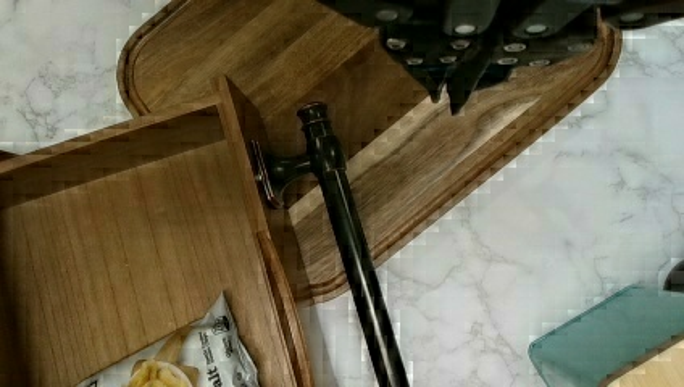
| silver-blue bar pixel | not in view |
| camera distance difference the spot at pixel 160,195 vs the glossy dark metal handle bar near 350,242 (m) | 0.072 |
